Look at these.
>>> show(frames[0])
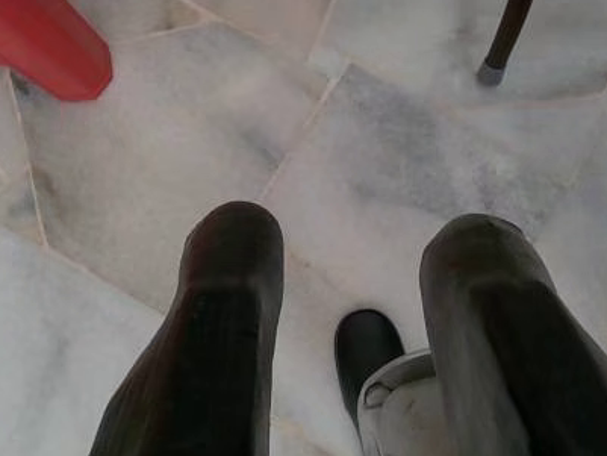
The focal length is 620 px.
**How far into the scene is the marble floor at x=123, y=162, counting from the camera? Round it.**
about 67 centimeters

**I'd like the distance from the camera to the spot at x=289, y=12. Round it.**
about 68 centimeters

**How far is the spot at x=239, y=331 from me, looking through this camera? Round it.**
about 7 centimeters

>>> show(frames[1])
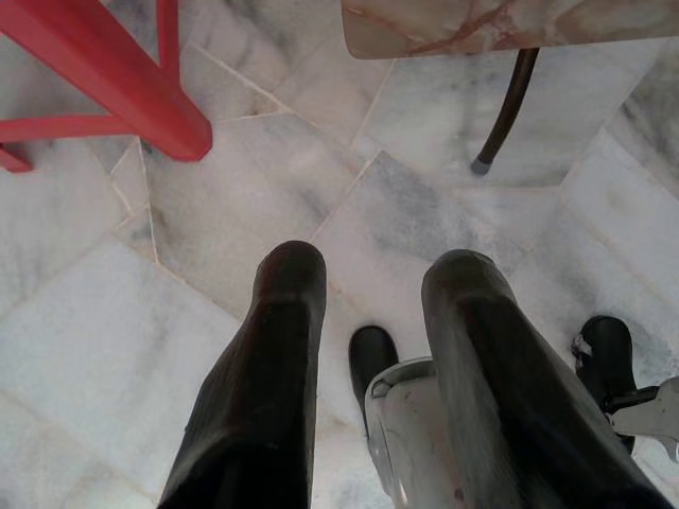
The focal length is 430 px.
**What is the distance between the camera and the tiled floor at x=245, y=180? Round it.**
about 67 centimeters

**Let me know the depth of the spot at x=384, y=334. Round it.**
about 63 centimeters

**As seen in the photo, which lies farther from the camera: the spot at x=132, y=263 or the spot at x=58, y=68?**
the spot at x=132, y=263

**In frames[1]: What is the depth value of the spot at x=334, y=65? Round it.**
about 68 centimeters

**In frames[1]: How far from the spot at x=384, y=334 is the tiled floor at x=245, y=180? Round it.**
about 31 centimeters

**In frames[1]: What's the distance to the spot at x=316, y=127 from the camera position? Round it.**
about 67 centimeters

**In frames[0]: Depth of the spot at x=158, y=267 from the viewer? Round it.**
about 66 centimeters

